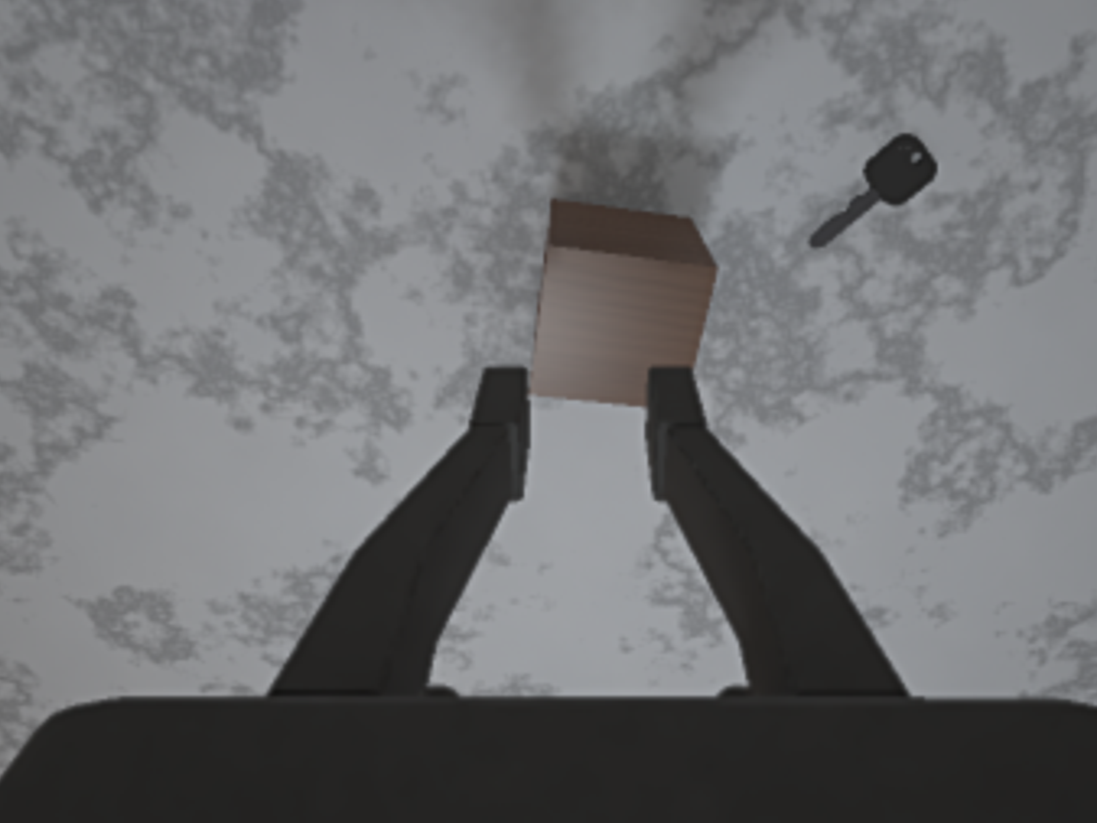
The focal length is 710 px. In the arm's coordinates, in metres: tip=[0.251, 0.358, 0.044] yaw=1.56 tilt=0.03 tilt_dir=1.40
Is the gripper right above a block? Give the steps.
Block: pixel (616, 300)
Where the gripper would land: (582, 312)
Gap right in the image ≈ 0.010 m
Gap up in the image ≈ 0.003 m
Image right, in the arm's axes = (cos(yaw), sin(yaw)) = (cos(1.56), sin(1.56)) = (0.011, 1.000)
Image up, in the arm's axes = (-sin(yaw), cos(yaw)) = (-1.000, 0.011)
Move = gap right × image right + gap up × image up = 0.010 × (0.011, 1.000) + 0.003 × (-1.000, 0.011) = (-0.003, 0.010) m
Goal = tip + move = (0.251, 0.358) + (-0.003, 0.010) = (0.248, 0.368) m
Length of the move = √((-0.003)² + 0.010²) = 0.010 m
Lined up (within 0.02 m)? 0.010 < 0.02, so yes
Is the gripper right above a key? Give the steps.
Key: pixel (883, 183)
Where the gripper would land: (582, 312)
Gap right in the image ≈ 0.109 m
Gap up in the image ≈ 0.027 m
Image right, in the arm's axes = (cos(yaw), sin(yaw)) = (cos(1.56), sin(1.56)) = (0.011, 1.000)
Image up, in the arm's axes = (-sin(yaw), cos(yaw)) = (-1.000, 0.011)
Move = gap right × image right + gap up × image up = 0.109 × (0.011, 1.000) + 0.027 × (-1.000, 0.011) = (-0.026, 0.109) m
Goal = tip + move = (0.251, 0.358) + (-0.026, 0.109) = (0.225, 0.467) m
Length of the move = √((-0.026)² + 0.109²) = 0.112 m
Lined up (within 0.02 m)? 0.112 ≥ 0.02, so no
